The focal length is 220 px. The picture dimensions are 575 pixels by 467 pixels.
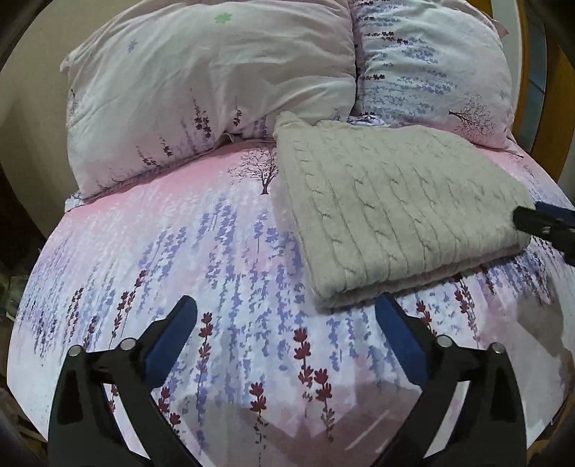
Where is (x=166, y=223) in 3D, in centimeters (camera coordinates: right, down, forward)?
(-13.0, -1.1, 21.6)

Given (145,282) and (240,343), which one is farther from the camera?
(145,282)

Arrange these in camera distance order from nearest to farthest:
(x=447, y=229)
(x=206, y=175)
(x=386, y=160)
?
(x=447, y=229) < (x=386, y=160) < (x=206, y=175)

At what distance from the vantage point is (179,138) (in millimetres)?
262

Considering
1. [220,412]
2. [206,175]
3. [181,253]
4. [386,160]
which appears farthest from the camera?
[206,175]

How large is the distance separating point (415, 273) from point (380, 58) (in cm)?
33.2

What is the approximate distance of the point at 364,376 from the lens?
10.0cm

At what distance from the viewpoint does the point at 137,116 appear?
0.216 m

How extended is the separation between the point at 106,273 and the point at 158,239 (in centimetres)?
7.4

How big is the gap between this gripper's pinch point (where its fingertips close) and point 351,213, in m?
0.062

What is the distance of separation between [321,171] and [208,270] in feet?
0.380

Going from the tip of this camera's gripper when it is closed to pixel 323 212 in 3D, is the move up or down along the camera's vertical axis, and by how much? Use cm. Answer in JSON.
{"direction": "up", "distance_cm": 4.8}

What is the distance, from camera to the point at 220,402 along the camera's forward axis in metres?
0.099

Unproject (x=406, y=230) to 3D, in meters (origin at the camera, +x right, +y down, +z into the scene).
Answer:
(0.072, -0.002, 0.121)

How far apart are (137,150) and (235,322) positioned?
278 millimetres

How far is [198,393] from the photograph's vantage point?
0.103 m

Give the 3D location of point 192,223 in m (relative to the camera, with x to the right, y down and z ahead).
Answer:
(-0.095, -0.011, 0.211)

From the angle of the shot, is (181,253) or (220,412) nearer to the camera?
(220,412)

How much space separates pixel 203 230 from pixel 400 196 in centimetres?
17.2

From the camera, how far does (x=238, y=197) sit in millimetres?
223

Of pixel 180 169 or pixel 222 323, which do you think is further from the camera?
pixel 180 169

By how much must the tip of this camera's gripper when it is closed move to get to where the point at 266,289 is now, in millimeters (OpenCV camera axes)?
(-14, 4, 21)

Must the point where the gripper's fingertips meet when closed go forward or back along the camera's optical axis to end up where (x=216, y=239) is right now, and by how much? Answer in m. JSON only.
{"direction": "forward", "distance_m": 0.060}

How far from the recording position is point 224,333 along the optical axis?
13.2cm

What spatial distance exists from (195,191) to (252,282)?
0.495 ft

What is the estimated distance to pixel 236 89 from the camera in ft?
0.750

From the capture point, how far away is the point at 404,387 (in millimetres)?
90
